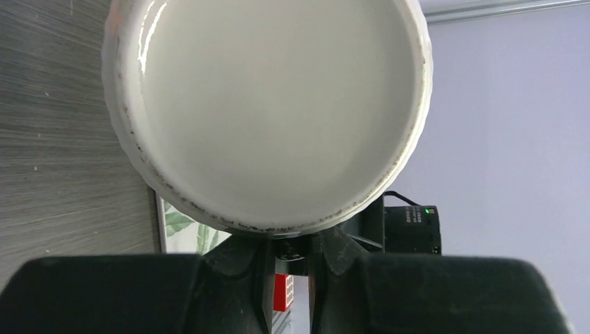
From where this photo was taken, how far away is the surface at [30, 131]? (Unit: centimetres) 23.8
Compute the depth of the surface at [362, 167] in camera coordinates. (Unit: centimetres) 9.6
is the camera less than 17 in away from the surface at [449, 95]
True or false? False.
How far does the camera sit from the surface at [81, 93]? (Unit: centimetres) 27.7
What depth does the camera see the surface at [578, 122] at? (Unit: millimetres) 629
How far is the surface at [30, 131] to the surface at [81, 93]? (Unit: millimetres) 57
